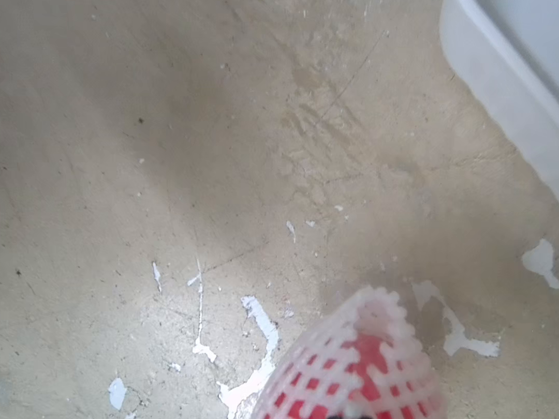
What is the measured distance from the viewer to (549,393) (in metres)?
0.175

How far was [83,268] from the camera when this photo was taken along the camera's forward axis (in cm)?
24.7

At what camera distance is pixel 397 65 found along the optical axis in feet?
0.719

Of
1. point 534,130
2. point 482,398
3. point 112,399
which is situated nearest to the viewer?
point 534,130

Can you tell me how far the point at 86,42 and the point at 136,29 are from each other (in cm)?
3.4

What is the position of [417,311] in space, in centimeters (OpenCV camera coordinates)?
(8.5, 5.8, 19.8)

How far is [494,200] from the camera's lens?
196mm

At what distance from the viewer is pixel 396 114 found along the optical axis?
0.215m

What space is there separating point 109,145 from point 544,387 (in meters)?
0.306

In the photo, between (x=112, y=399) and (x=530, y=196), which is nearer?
(x=530, y=196)

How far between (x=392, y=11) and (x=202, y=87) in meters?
0.130

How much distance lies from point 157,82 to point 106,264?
113mm

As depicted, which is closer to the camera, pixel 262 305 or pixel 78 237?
pixel 262 305

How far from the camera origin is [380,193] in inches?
8.33

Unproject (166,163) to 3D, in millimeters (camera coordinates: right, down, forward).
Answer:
(-68, -26, 243)

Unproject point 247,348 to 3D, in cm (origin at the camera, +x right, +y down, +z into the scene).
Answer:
(-1.8, 8.1, 21.8)

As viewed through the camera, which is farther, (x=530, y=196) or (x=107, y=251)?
(x=107, y=251)

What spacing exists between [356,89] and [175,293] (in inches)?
6.51

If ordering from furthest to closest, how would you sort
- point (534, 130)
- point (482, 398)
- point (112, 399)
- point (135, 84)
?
point (135, 84) → point (112, 399) → point (482, 398) → point (534, 130)

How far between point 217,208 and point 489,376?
7.64 inches

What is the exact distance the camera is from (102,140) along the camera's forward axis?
25.4 cm

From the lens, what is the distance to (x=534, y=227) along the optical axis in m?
0.188

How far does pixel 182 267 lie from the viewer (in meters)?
0.233
